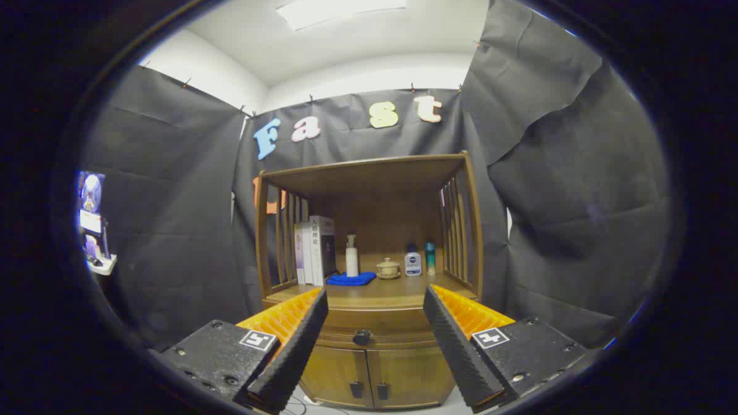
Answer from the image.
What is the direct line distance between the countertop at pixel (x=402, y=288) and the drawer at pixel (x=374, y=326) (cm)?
20.2 cm
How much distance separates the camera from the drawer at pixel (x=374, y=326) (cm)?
38.9 cm
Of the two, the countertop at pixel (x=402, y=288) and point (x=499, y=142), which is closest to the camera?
The countertop at pixel (x=402, y=288)
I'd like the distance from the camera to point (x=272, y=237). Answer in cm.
107.2 cm
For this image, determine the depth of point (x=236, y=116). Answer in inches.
46.8 in
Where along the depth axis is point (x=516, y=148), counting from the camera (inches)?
29.7 in
